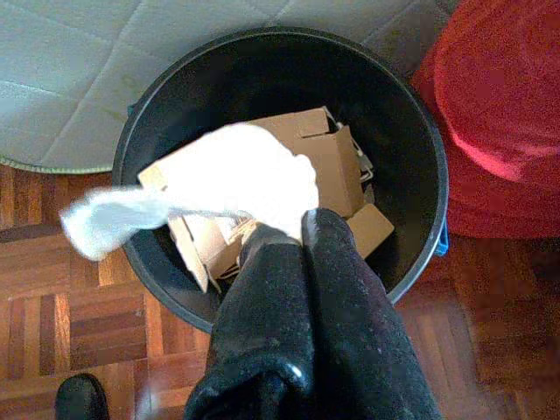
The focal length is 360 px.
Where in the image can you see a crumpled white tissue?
(237,179)

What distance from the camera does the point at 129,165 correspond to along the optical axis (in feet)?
1.100

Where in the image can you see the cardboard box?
(337, 167)

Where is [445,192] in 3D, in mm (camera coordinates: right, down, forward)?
(151, -14, 321)

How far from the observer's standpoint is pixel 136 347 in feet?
1.907

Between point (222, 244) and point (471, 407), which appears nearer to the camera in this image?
point (222, 244)

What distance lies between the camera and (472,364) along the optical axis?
0.573 metres

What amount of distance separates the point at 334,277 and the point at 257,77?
1.239 ft

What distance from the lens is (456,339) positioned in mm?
581

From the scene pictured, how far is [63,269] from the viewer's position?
0.616m

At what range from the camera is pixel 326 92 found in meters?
0.416

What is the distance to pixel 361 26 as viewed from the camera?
15.05 inches

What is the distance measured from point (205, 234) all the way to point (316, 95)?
215 millimetres

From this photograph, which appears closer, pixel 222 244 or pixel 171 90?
pixel 171 90

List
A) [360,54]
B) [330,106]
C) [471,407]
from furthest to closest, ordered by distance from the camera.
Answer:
[471,407] > [330,106] > [360,54]

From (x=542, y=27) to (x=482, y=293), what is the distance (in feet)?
1.617

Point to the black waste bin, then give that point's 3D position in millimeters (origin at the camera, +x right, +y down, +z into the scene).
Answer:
(420, 141), at (138, -65, 345)

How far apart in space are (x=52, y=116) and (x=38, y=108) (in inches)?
0.93

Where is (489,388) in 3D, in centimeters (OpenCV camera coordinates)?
(33.7, 29.0, 56.5)

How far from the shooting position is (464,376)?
1.869ft
